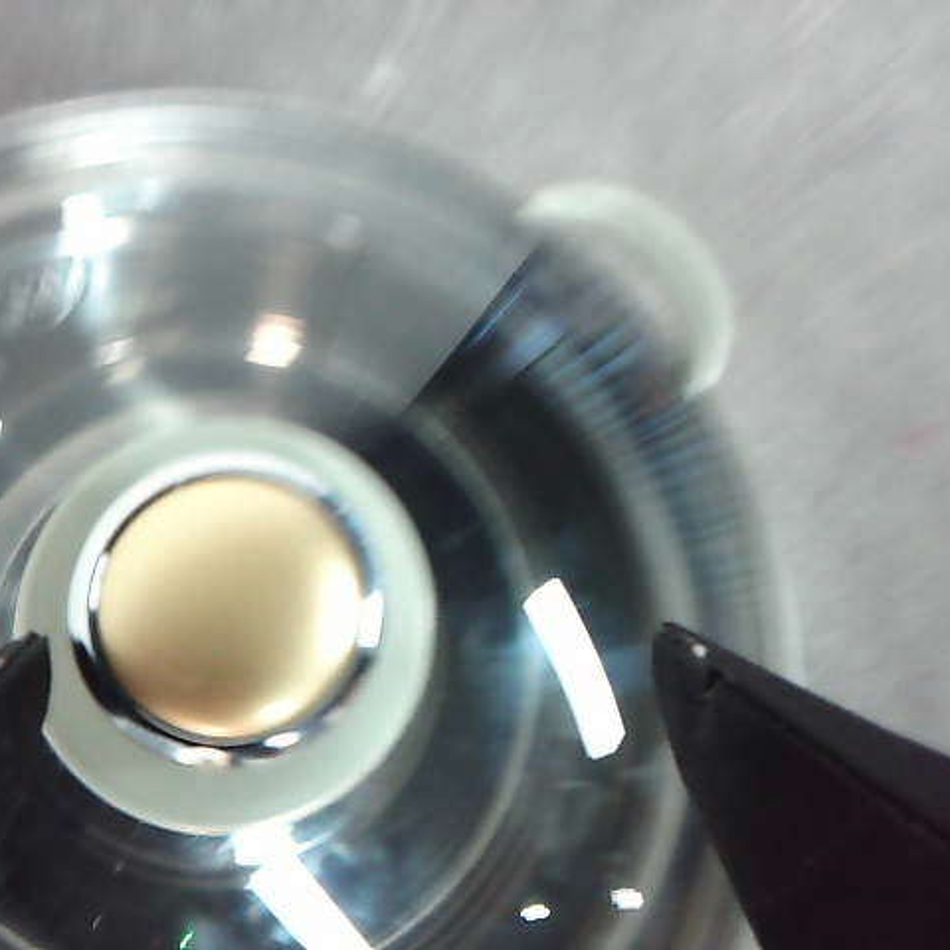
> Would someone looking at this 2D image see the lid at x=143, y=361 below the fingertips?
no
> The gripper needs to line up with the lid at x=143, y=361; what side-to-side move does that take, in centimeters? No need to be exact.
6 left
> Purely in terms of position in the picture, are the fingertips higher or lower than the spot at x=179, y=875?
higher
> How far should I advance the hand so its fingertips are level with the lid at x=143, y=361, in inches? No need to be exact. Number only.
5
